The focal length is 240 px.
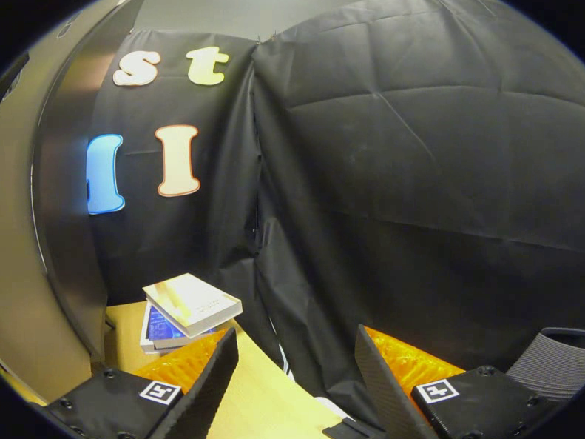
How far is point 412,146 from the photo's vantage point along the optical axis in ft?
1.526

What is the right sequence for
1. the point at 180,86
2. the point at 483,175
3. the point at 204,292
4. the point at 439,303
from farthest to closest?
the point at 180,86, the point at 204,292, the point at 439,303, the point at 483,175

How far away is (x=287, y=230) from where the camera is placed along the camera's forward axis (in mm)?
847

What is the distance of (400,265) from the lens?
529mm

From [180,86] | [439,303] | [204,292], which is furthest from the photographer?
[180,86]

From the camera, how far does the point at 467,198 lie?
1.303 feet

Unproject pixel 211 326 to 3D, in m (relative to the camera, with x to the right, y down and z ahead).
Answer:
(-0.187, 0.271, 0.464)

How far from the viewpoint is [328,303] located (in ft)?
2.387

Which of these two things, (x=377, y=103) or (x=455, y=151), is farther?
(x=377, y=103)

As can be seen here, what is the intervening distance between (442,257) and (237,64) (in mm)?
1151

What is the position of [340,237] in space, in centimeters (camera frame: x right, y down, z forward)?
(13.7, 5.7, 66.0)

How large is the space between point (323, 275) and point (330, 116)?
54.2 cm

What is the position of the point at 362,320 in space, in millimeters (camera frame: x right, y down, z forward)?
(212, 344, 629)

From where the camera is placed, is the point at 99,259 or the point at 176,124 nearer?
the point at 99,259

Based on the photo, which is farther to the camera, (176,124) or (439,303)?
(176,124)

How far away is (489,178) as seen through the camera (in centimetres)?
35.3

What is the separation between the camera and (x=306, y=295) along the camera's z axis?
0.803 m

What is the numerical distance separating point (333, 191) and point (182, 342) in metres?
0.595

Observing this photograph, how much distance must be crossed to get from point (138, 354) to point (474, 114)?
0.990 metres

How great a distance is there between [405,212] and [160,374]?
0.548m

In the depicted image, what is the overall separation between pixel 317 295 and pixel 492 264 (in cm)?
56.5

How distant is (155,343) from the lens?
0.409 m

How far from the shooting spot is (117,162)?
602 millimetres
